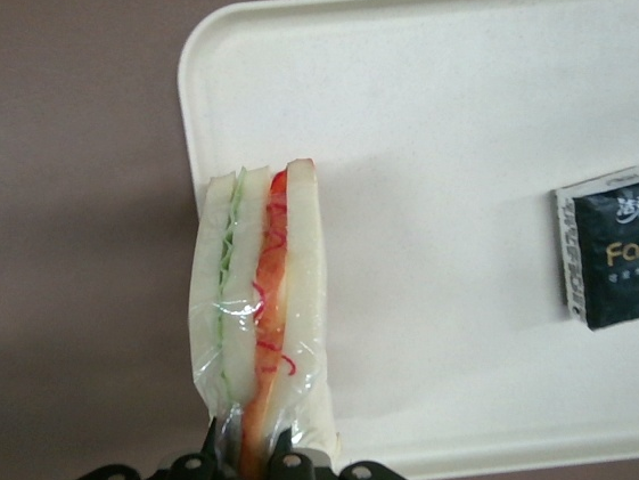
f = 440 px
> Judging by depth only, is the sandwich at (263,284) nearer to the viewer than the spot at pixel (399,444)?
Yes
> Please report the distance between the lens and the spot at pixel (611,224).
0.219 meters
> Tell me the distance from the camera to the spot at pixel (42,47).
0.212 meters
